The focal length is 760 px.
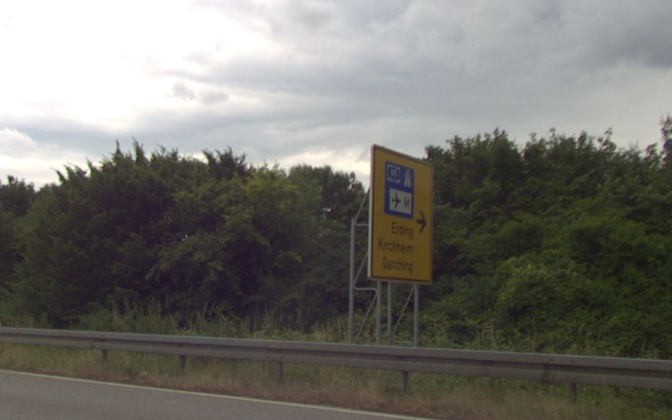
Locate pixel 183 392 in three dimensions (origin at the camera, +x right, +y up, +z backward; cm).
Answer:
(-224, -262, -1088)

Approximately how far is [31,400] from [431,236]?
277 inches

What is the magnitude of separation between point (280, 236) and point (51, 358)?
10661 mm

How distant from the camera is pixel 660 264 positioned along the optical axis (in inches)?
735

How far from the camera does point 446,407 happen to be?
9262 millimetres

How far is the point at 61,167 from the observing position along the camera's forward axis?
1048 inches

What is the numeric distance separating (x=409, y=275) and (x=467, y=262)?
841cm

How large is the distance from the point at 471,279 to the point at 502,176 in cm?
478

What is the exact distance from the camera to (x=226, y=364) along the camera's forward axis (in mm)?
11607

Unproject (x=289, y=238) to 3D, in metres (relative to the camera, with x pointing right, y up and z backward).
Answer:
(-1.52, -0.89, -24.35)

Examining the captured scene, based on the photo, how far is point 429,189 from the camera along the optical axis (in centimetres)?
1312

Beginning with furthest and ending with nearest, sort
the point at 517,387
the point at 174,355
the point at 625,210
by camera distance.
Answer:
the point at 625,210 → the point at 174,355 → the point at 517,387

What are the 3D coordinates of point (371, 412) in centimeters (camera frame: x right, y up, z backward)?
(43, -241, -934)

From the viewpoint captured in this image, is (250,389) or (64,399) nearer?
(64,399)

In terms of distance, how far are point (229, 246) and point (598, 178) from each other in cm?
1056

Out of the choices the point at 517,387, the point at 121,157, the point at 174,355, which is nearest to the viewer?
the point at 517,387

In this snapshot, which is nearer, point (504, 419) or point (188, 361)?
point (504, 419)

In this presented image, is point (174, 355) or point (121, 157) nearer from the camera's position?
point (174, 355)

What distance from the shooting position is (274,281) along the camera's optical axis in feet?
73.7

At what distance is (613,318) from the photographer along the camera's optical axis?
17657 millimetres

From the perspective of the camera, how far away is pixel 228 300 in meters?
22.8

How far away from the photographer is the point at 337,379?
10.9m

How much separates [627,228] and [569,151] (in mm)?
5111
